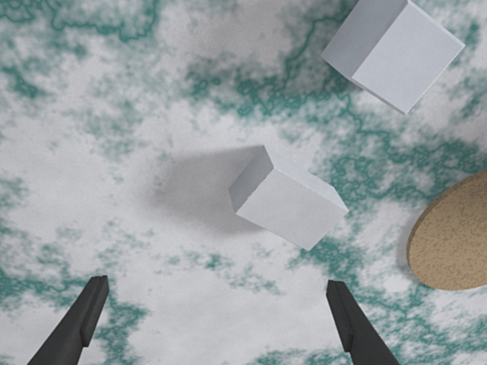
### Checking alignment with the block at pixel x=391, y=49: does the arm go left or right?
Right

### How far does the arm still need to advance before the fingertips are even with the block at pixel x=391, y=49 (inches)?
2.7 inches

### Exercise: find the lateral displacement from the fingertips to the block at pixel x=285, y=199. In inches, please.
Right: 1.3 inches

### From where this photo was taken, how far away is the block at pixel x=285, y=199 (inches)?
8.2 inches

